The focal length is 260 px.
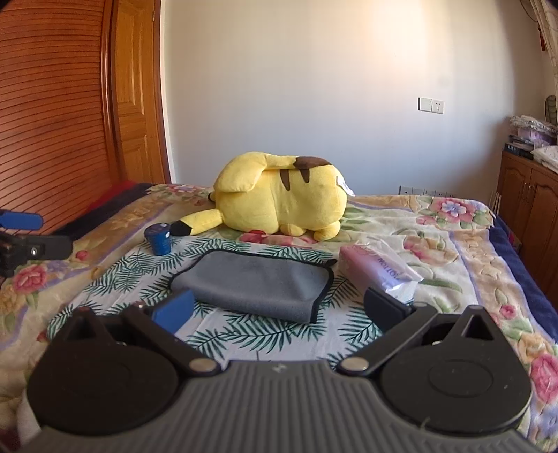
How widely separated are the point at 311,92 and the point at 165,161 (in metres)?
1.205

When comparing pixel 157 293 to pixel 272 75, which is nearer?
pixel 157 293

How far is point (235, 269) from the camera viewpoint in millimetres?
519

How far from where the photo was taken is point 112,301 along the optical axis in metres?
0.424

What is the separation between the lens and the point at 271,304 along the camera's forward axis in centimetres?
40.9

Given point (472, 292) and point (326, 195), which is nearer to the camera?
point (472, 292)

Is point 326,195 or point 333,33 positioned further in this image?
point 333,33

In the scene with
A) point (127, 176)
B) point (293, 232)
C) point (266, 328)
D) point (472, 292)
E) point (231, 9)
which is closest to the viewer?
point (266, 328)

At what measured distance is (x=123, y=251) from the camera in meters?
0.613

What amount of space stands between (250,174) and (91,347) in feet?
2.115

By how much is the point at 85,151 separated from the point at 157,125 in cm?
108.9

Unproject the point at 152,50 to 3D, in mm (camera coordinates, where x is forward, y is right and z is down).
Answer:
(1415, -956, -1332)

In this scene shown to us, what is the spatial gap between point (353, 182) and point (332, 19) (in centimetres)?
108.7

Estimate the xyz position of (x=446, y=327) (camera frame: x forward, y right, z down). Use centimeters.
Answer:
(7.3, 5.9, 3.5)

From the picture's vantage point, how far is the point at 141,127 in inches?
60.01

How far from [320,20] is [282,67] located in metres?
0.411

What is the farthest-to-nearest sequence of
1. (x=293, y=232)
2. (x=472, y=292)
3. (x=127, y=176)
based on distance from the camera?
(x=127, y=176) > (x=293, y=232) > (x=472, y=292)

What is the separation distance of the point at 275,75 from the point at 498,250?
1515mm

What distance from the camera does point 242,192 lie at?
2.231 ft

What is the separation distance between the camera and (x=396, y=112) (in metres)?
1.336

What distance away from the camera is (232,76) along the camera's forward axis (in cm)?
150.0

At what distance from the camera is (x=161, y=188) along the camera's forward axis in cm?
101.0

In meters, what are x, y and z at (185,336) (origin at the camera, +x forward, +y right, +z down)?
(0.364, -0.150, 0.171)
